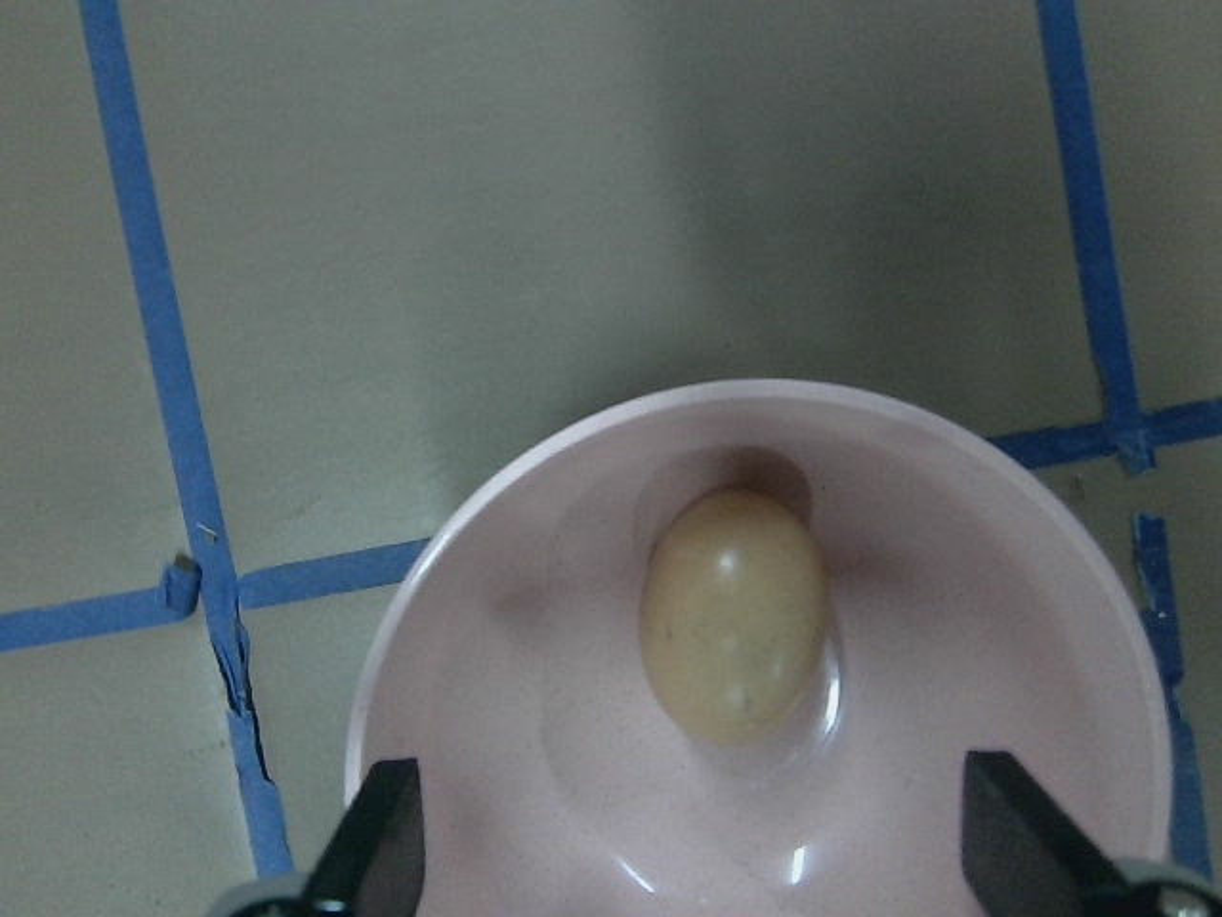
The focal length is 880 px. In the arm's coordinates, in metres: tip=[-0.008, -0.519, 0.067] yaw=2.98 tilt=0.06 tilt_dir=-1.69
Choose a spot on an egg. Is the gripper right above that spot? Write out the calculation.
Egg: pixel (736, 610)
Where the gripper would land: (672, 713)
Error right in the picture: about 0.014 m
Error up in the picture: about 0.025 m
Picture right, in the arm's axes = (cos(yaw), sin(yaw)) = (cos(2.98), sin(2.98)) = (-0.987, 0.161)
Picture up, in the arm's axes = (-sin(yaw), cos(yaw)) = (-0.161, -0.987)
Move = error right * picture right + error up * picture up = 0.014 * (-0.987, 0.161) + 0.025 * (-0.161, -0.987) = (-0.018, -0.022) m
Goal = tip + move = (-0.008, -0.519) + (-0.018, -0.022) = (-0.026, -0.541) m
Distance to move = sqrt((-0.018)^2 + (-0.022)^2) = 0.028 m
Lined up (within 0.02 m)? 0.028 >= 0.02, so no
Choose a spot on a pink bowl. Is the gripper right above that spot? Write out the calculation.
Pink bowl: pixel (990, 635)
Where the gripper would land: (672, 713)
Error right in the picture: about 0.068 m
Error up in the picture: about 0.019 m
Picture right, in the arm's axes = (cos(yaw), sin(yaw)) = (cos(2.98), sin(2.98)) = (-0.987, 0.161)
Picture up, in the arm's axes = (-sin(yaw), cos(yaw)) = (-0.161, -0.987)
Move = error right * picture right + error up * picture up = 0.068 * (-0.987, 0.161) + 0.019 * (-0.161, -0.987) = (-0.070, -0.008) m
Goal = tip + move = (-0.008, -0.519) + (-0.070, -0.008) = (-0.078, -0.527) m
Distance to move = sqrt((-0.070)^2 + (-0.008)^2) = 0.070 m
Lined up (within 0.02 m)? 0.070 >= 0.02, so no
